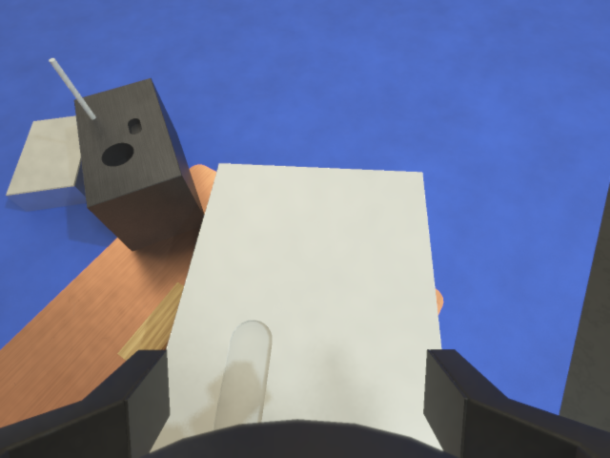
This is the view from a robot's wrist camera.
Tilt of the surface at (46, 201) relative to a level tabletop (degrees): 90
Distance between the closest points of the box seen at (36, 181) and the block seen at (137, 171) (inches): 0.5
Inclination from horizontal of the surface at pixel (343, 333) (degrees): 0
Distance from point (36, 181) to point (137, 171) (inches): 5.1
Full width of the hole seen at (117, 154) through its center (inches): 1.0
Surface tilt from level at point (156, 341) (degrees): 0
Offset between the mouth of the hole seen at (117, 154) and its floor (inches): 0.6
